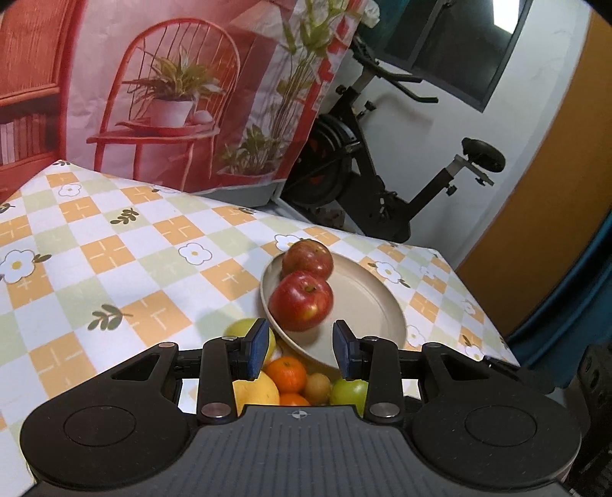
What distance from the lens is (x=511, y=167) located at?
3.459ft

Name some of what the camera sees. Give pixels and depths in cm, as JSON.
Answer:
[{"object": "exercise bike", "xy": [380, 184], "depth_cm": 109.6}, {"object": "beige plate", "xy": [367, 306], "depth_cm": 38.4}]

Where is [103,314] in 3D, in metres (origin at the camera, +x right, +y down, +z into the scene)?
(-0.190, 0.053, 0.226)

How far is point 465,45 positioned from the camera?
3.367ft

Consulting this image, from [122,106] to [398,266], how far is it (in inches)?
29.68

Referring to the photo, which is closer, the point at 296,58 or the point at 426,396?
the point at 426,396

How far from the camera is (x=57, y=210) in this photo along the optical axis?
286 mm

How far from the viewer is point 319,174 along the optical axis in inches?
53.89

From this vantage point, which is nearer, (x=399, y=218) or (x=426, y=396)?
(x=426, y=396)

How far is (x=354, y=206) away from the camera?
4.446ft

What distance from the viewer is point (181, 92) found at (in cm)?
65.6

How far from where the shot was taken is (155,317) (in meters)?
0.251

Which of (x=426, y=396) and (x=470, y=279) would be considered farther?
(x=470, y=279)

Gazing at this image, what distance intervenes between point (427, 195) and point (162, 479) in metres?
1.250

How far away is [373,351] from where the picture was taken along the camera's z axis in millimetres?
99

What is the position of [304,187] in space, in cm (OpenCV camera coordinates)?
(2.2, -36.5, 144.4)

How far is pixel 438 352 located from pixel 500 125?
1.475 m

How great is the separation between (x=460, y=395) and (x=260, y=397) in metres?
0.156
